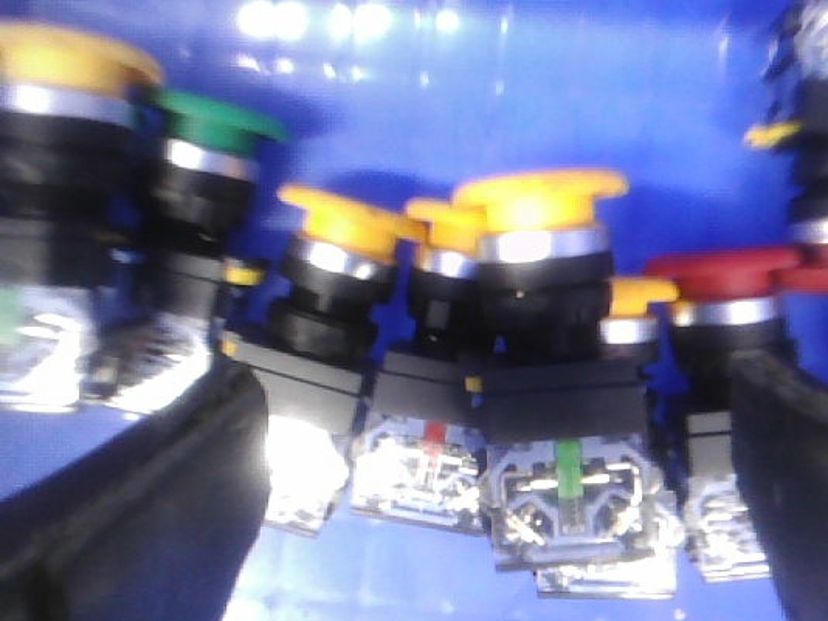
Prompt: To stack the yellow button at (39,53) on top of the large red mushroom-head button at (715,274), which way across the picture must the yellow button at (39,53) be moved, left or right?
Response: right

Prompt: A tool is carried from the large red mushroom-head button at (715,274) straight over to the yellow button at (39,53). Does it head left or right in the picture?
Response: left

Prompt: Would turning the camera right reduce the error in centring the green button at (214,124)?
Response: no

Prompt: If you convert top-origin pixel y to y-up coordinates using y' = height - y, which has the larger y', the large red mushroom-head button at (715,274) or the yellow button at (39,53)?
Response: the yellow button

